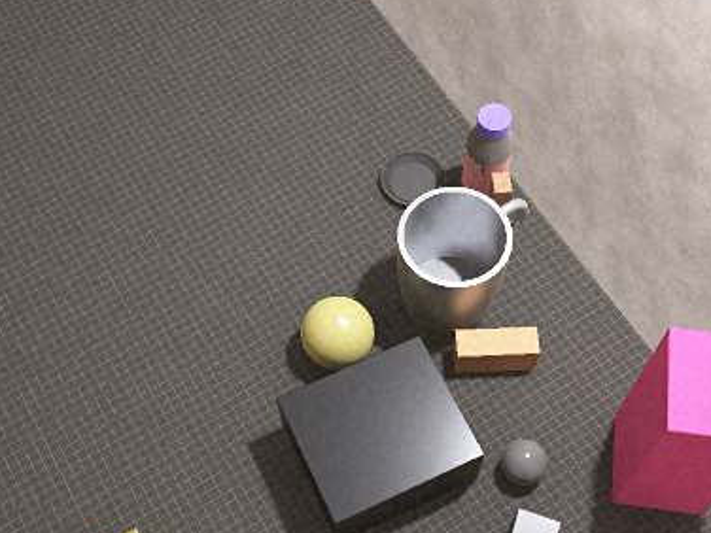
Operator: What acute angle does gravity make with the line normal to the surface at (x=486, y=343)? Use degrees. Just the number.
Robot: 0
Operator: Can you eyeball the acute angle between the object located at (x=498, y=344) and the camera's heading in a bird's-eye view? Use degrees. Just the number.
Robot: 89
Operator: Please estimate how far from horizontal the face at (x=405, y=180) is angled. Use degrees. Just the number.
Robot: 0
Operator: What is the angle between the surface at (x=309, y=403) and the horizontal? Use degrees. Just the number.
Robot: 0
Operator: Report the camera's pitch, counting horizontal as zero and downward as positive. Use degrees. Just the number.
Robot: 62
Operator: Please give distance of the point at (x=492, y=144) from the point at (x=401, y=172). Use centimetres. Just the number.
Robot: 13.1
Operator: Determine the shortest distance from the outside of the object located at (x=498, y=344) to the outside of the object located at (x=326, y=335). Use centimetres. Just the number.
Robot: 7.3
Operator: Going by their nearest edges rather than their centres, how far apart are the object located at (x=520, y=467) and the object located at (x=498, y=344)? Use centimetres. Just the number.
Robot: 7.4
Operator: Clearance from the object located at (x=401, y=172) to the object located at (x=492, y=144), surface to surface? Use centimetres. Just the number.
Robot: 1.5
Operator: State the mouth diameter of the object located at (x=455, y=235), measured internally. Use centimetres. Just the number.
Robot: 8.9
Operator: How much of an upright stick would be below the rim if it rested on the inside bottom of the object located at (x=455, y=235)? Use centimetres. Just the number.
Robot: 10.8
